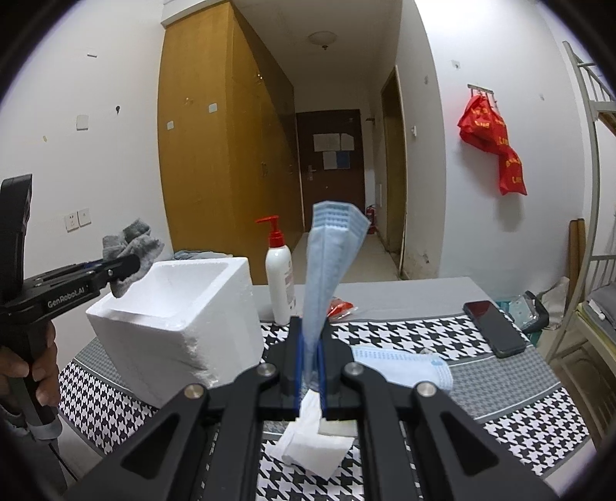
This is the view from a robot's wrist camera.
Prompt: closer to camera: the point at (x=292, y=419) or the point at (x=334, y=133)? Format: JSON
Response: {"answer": "point at (x=292, y=419)"}

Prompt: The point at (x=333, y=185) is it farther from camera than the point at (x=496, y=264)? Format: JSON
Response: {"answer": true}

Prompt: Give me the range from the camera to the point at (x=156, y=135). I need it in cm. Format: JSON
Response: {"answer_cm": 125}

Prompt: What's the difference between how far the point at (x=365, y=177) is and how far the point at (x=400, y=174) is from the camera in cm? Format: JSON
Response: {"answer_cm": 112}

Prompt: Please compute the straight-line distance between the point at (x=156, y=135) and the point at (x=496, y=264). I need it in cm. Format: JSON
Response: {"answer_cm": 251}

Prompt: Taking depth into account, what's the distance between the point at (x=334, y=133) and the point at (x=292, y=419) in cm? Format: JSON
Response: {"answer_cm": 393}

